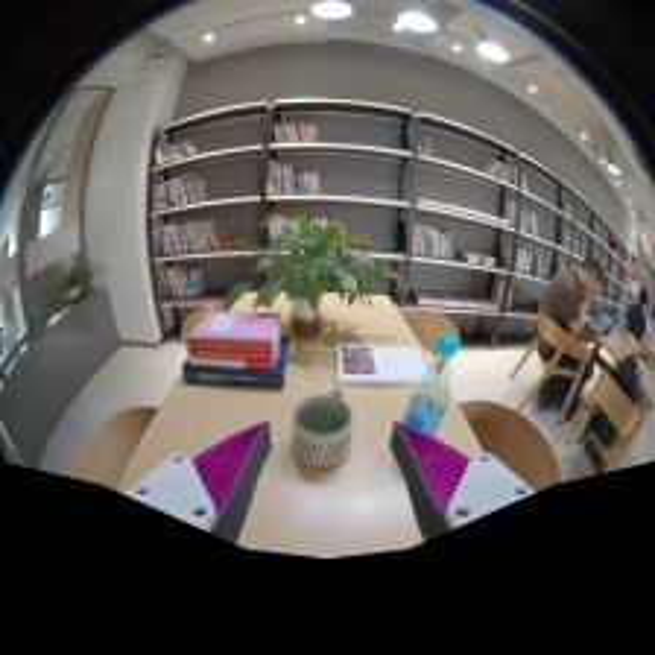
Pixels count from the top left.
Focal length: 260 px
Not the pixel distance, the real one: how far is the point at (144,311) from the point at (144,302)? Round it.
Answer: Around 0.1m.
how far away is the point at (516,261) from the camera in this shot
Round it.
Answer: Somewhere near 2.0m.
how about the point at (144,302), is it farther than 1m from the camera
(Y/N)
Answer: Y
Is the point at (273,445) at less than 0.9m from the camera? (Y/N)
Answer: Y
